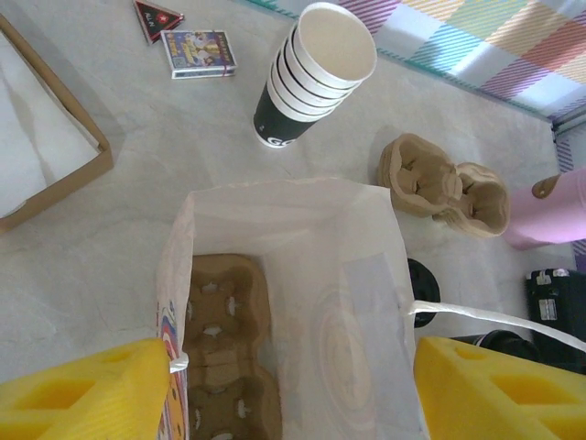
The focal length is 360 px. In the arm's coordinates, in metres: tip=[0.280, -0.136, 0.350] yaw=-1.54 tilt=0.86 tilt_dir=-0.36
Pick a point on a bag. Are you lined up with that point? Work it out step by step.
Bag: pixel (366, 302)
Spot straight below the gripper: (163, 344)
Error right in the image ≈ 0.100 m
Error up in the image ≈ 0.027 m
Image right, in the arm's axes = (cos(yaw), sin(yaw)) = (cos(-1.54), sin(-1.54)) = (0.031, -1.000)
Image up, in the arm's axes = (-sin(yaw), cos(yaw)) = (1.000, 0.031)
Move = error right × image right + error up × image up = 0.100 × (0.031, -1.000) + 0.027 × (1.000, 0.031) = (0.030, -0.099) m
Target = tip + move = (0.280, -0.136) + (0.030, -0.099) = (0.310, -0.235) m
Distance to move = √(0.030² + (-0.099)²) = 0.103 m
Lined up (within 0.02 m)? 0.103 ≥ 0.02, so no
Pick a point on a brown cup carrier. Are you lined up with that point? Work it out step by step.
Brown cup carrier: pixel (224, 311)
Spot straight below the gripper: (163, 344)
Error right in the image ≈ 0.062 m
Error up in the image ≈ 0.036 m
Image right, in the arm's axes = (cos(yaw), sin(yaw)) = (cos(-1.54), sin(-1.54)) = (0.031, -1.000)
Image up, in the arm's axes = (-sin(yaw), cos(yaw)) = (1.000, 0.031)
Move = error right × image right + error up × image up = 0.062 × (0.031, -1.000) + 0.036 × (1.000, 0.031) = (0.038, -0.061) m
Target = tip + move = (0.280, -0.136) + (0.038, -0.061) = (0.318, -0.197) m
Distance to move = √(0.038² + (-0.061)²) = 0.072 m
Lined up (within 0.02 m)? 0.072 ≥ 0.02, so no
